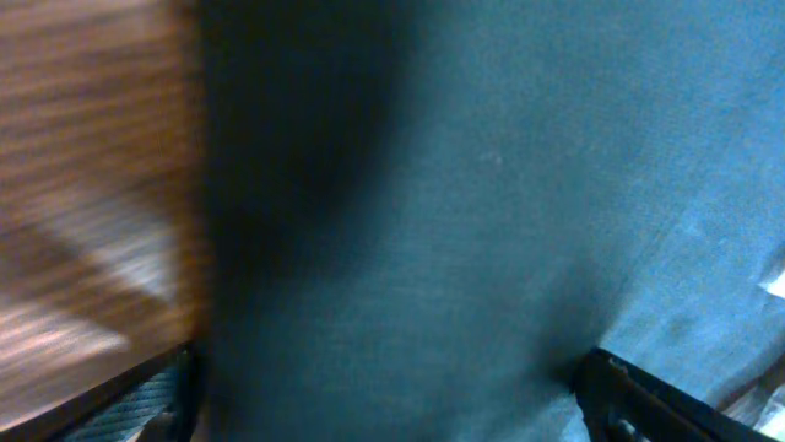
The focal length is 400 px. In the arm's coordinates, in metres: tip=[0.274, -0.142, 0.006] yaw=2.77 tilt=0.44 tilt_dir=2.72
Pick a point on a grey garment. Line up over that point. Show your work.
Grey garment: pixel (559, 225)
Spot straight below the gripper: (370, 330)
Offset right in the picture ≈ 0.060 m
Offset up in the picture ≈ 0.020 m
Picture right, in the arm's axes = (cos(yaw), sin(yaw)) = (cos(2.77), sin(2.77)) = (-0.932, 0.363)
Picture up, in the arm's axes = (-sin(yaw), cos(yaw)) = (-0.363, -0.932)
Move = offset right × picture right + offset up × picture up = 0.060 × (-0.932, 0.363) + 0.020 × (-0.363, -0.932) = (-0.063, 0.003) m
Target = tip + move = (0.274, -0.142) + (-0.063, 0.003) = (0.211, -0.139) m
Length of the move = √((-0.063)² + 0.003²) = 0.063 m
Lined up to begin with (within 0.02 m)? 0.063 ≥ 0.02, so no
